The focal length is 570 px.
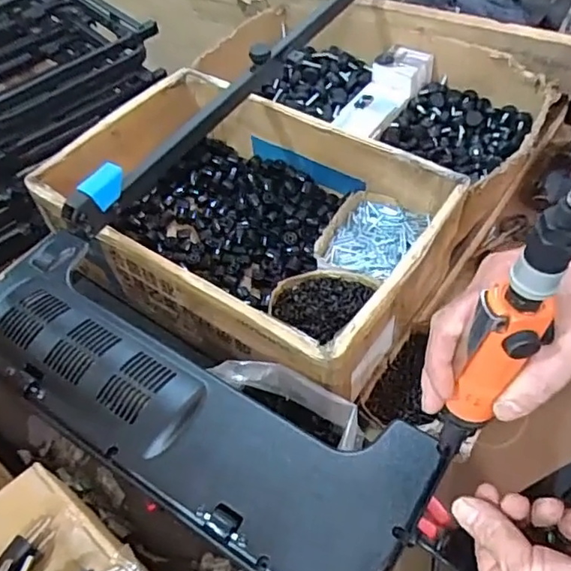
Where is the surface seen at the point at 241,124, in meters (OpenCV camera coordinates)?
(-0.076, -0.278, 0.992)

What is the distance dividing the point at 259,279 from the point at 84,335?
36.1 centimetres

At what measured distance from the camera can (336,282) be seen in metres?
0.797

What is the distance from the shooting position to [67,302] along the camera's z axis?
59.1 centimetres

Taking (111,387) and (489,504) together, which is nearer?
(489,504)

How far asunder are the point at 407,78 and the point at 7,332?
2.681ft

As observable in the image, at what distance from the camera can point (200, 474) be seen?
48.3cm

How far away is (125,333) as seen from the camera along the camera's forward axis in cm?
56.5

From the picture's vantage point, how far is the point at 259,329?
650mm

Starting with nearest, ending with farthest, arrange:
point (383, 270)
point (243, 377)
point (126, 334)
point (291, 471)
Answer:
point (291, 471) < point (126, 334) < point (243, 377) < point (383, 270)

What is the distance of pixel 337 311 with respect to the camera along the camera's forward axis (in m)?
0.775

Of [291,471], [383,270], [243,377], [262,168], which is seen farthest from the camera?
[262,168]

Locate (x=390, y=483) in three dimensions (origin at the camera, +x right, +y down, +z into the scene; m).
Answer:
(0.086, 0.162, 0.470)

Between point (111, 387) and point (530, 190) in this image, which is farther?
point (530, 190)

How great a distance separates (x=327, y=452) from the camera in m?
0.487

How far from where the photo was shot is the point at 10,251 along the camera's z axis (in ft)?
5.651

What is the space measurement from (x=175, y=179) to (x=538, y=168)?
2.205 feet

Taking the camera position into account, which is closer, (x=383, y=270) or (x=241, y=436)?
(x=241, y=436)

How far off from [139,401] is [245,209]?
0.507m

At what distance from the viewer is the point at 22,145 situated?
1598 millimetres

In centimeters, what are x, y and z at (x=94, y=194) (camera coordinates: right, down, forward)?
(-22.3, -10.6, 67.2)

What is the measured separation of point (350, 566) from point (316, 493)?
0.061 meters

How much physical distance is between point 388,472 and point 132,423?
22.5 centimetres
